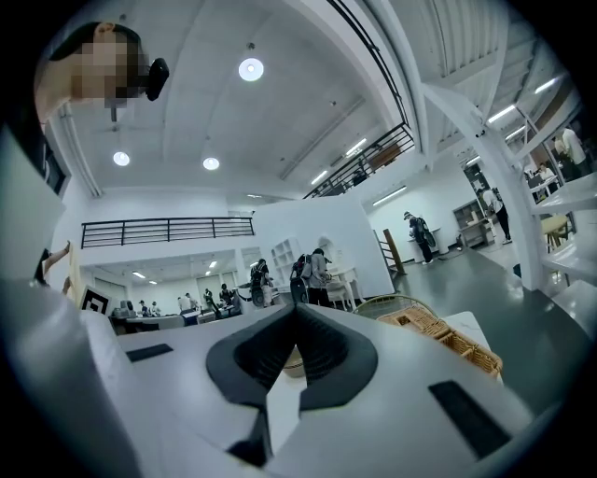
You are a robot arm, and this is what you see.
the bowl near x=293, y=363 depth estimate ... 1.1 feet
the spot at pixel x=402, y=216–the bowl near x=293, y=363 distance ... 16.8 feet
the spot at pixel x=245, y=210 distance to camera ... 22.8 feet
